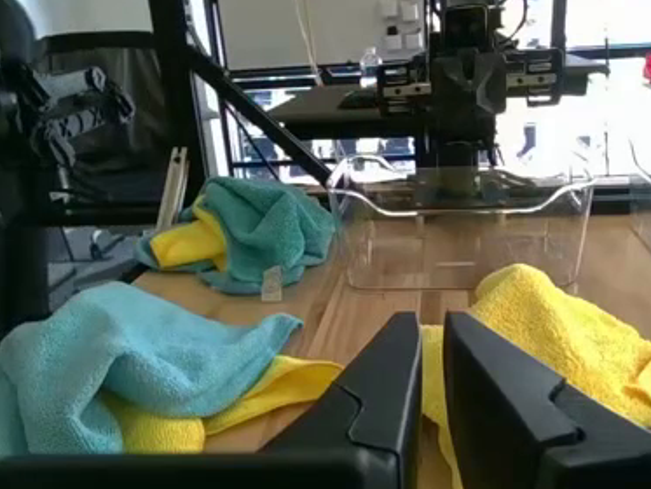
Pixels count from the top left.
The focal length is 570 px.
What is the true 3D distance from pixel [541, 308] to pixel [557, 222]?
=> Close to 0.229m.
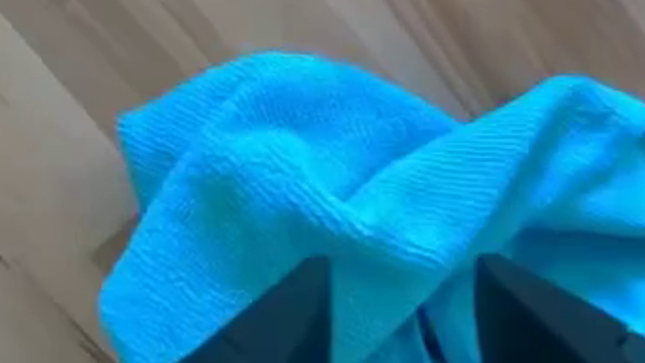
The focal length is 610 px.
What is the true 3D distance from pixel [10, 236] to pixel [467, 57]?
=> Close to 0.170m.
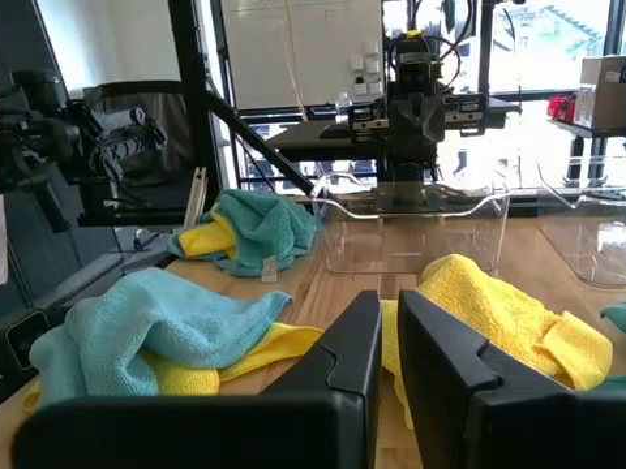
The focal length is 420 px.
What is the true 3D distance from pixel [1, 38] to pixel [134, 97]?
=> Close to 0.729m.
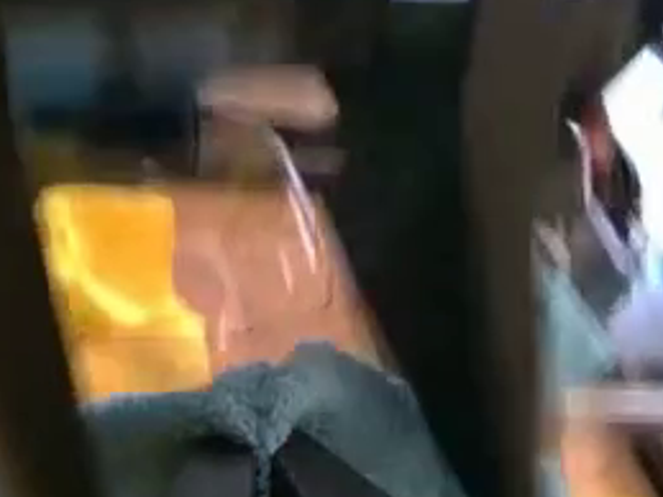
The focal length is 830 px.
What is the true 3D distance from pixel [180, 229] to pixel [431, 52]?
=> Close to 0.499m.
